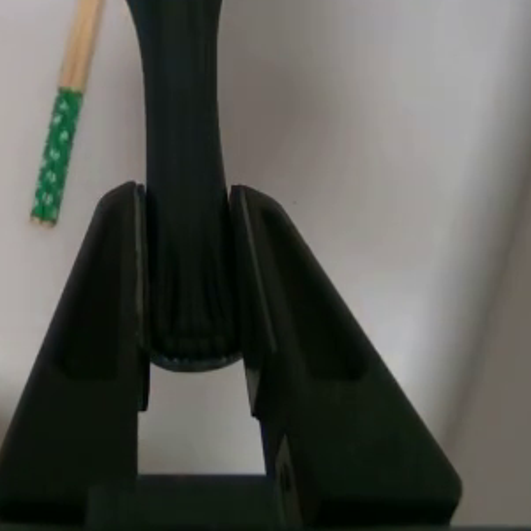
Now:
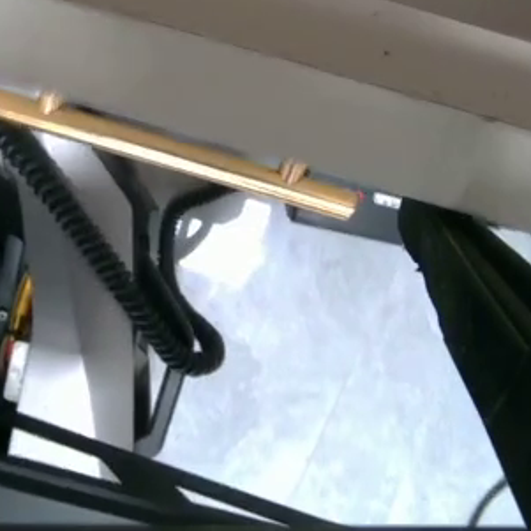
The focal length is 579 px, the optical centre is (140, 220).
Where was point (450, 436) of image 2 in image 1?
out of view
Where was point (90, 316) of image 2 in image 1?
out of view
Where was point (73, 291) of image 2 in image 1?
out of view
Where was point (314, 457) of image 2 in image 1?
out of view
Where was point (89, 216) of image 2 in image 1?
out of view
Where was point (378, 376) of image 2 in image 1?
out of view
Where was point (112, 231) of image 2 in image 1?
out of view
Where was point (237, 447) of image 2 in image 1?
out of view
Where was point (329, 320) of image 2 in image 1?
out of view
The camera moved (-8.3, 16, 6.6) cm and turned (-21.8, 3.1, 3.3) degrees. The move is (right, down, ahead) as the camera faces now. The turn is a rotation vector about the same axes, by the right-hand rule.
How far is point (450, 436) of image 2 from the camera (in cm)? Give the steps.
In image 1: out of view, so can't triangulate
Estimated depth: about 83.1 cm
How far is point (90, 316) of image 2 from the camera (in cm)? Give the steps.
In image 1: out of view, so can't triangulate
Estimated depth: about 48.4 cm
